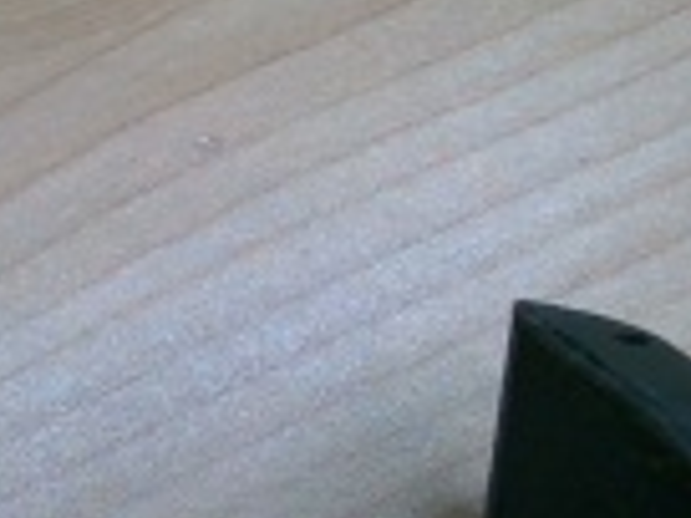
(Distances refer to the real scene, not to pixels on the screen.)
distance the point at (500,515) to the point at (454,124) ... 0.050 meters
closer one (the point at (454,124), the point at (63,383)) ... The point at (63,383)
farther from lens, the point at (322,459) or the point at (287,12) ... The point at (287,12)
